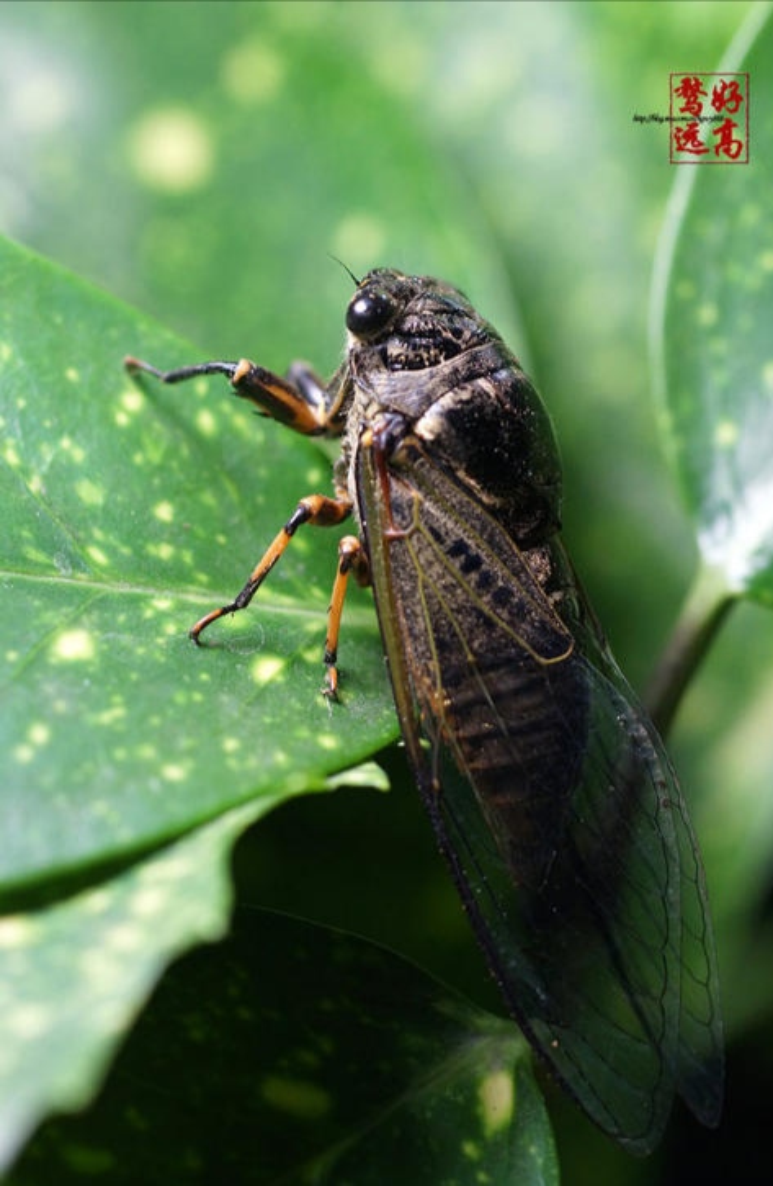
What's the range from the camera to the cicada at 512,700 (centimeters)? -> about 7.7 cm
